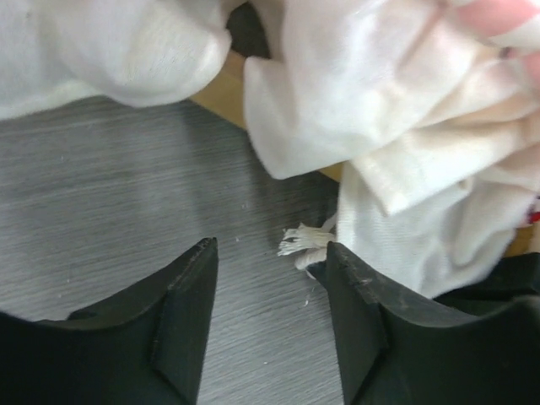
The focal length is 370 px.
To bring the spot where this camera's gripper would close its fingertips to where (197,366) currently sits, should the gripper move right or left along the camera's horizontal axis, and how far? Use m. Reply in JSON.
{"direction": "left", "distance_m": 0.023}

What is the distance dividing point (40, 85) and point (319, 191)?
0.590 ft

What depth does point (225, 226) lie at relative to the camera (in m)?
0.240

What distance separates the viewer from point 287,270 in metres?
0.257

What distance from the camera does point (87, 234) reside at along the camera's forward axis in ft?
0.688

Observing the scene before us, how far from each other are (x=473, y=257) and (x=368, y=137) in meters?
0.079

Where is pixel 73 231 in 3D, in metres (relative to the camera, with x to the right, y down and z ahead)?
(-0.111, 0.017, 0.207)

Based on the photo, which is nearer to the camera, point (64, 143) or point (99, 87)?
point (99, 87)

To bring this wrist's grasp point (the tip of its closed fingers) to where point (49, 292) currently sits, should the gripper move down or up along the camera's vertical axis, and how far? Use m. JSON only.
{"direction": "down", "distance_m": 0.031}

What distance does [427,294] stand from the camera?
0.165m

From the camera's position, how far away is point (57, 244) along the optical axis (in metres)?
0.204

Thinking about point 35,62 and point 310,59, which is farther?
point 35,62

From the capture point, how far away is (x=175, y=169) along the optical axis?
0.748 ft

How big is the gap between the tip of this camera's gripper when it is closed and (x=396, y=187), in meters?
0.055

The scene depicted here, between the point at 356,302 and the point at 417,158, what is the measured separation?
0.072 metres

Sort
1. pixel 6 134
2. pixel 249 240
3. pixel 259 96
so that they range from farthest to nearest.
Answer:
pixel 249 240 → pixel 6 134 → pixel 259 96

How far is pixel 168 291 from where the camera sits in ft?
0.298

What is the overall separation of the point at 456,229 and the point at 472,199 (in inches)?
0.60

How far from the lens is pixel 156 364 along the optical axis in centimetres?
7.6

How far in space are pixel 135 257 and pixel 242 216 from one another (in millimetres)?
71

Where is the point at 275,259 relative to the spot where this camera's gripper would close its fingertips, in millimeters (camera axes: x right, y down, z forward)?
(4, 21, 105)

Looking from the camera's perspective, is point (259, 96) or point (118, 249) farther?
point (118, 249)

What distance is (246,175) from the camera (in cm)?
24.5

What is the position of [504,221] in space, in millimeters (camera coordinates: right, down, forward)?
(97, 8, 149)

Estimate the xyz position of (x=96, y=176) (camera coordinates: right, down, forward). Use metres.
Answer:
(-0.100, -0.015, 0.211)

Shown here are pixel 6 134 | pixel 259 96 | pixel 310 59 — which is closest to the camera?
pixel 310 59

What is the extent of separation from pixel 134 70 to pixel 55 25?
0.041 metres
